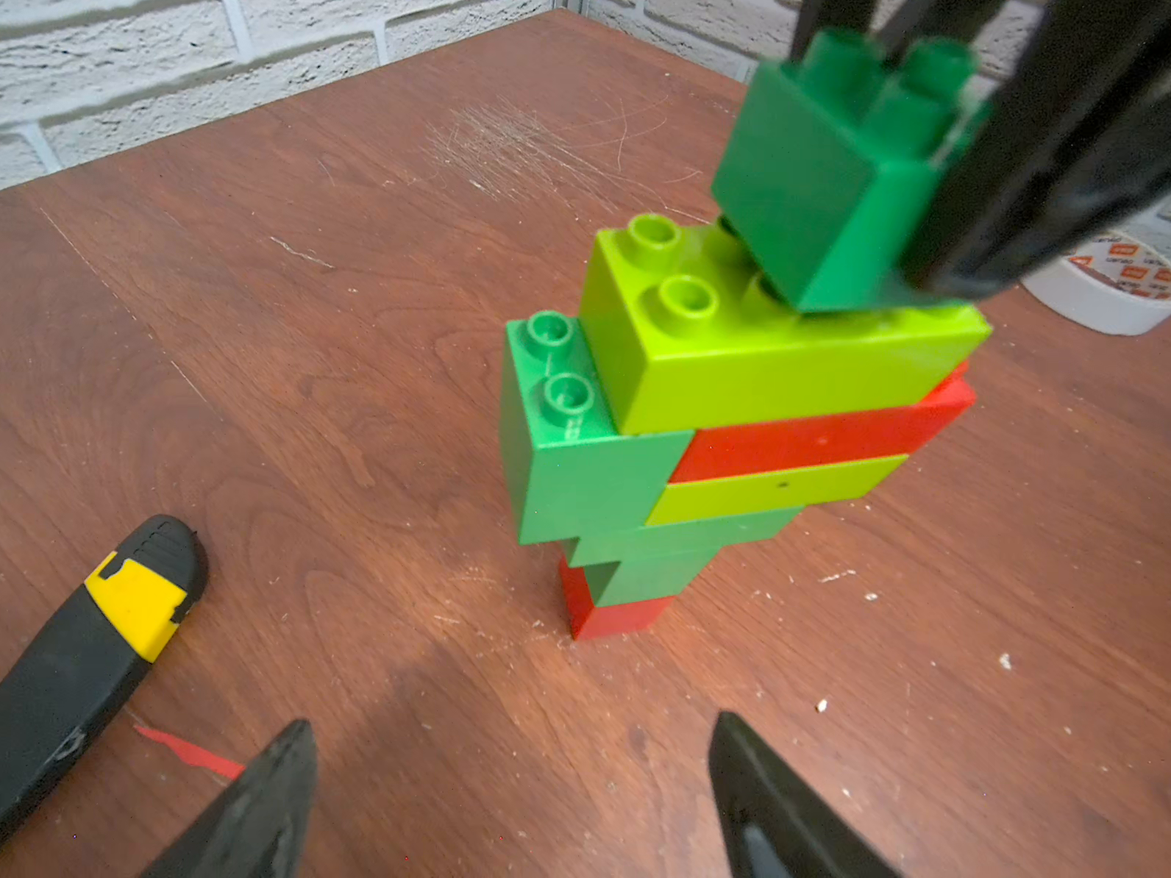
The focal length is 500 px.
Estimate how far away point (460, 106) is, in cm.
43.9
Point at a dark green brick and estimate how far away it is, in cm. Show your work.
Position in the image: (817, 173)
Edges: (726, 147), (936, 188)
Apparent size = √((936 - 726)² + (188 - 147)²) = 214 px
Real size ≈ 3.1 cm
Depth = focal length × real size / apparent size = 500 × 3.1 / 214 = 7.2 cm
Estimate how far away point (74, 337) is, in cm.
27.2
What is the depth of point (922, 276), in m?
0.066
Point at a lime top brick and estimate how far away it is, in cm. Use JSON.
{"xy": [777, 363], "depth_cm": 7.7}
